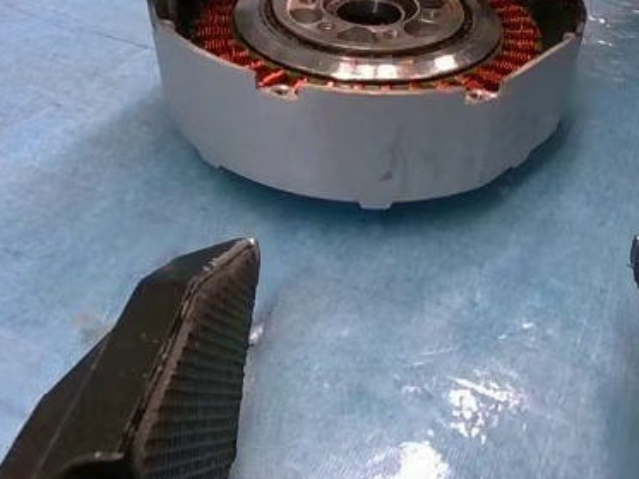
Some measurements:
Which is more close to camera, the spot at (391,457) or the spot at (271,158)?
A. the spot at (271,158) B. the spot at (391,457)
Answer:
B.
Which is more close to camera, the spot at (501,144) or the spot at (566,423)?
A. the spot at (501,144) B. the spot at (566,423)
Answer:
B.
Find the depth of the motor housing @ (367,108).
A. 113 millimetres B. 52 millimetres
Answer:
A.
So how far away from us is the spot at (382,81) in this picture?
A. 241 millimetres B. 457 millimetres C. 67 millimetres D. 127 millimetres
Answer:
D.
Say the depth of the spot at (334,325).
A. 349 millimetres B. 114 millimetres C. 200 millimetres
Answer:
B.
